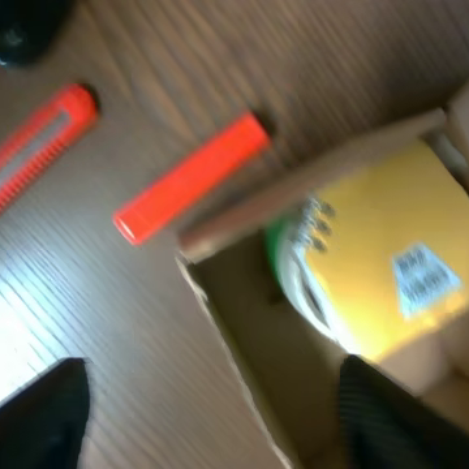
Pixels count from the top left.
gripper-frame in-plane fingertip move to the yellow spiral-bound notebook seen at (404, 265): 9 centimetres to the right and 2 centimetres down
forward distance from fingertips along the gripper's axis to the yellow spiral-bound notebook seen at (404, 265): 9 centimetres
